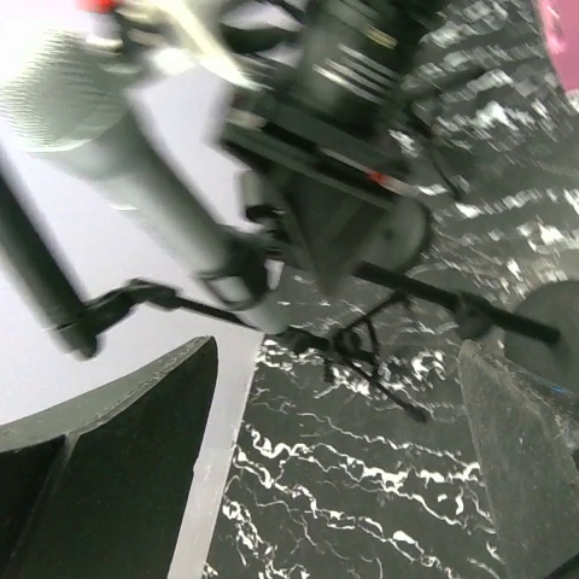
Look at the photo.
The distance separating the microphone at pixel (64, 103) from the fingertips is 5.4 in.
